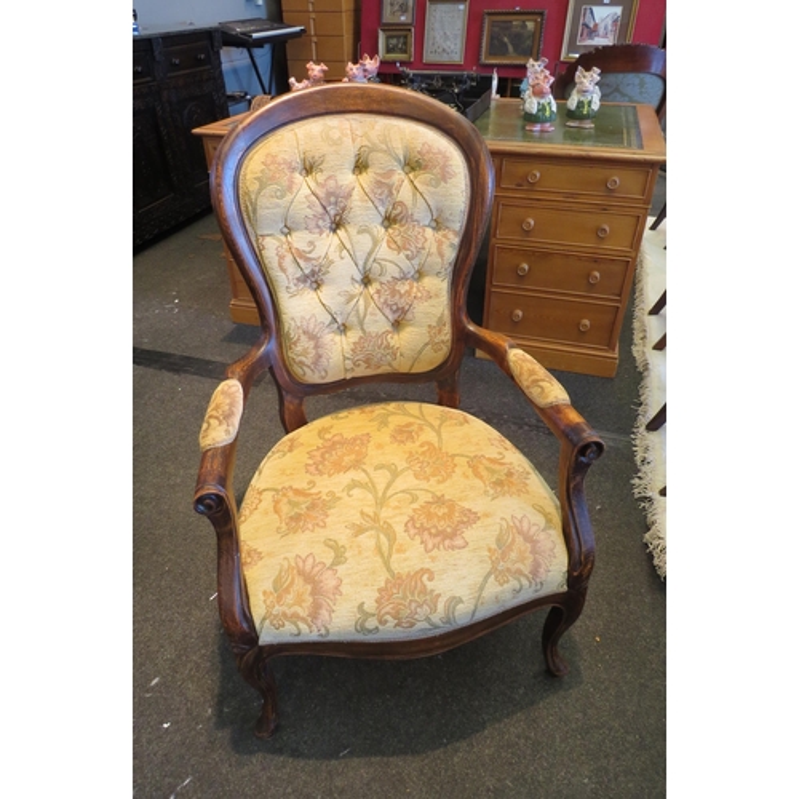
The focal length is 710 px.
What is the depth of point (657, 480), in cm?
162.1
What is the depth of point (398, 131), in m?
1.18
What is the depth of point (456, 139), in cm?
118.3
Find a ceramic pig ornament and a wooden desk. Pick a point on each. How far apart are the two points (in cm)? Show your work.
Ceramic pig ornament: pixel (539, 98), depth: about 182.2 cm
Wooden desk: pixel (552, 230), depth: about 182.3 cm
Difference in the image plane: about 34.0 cm
Depth difference = 182.3 - 182.2 = 0.1 cm
Distance = sqrt(difference in the image plane^2 + depth difference^2) = sqrt(34.0^2 + 0.1^2) = 34.0 cm
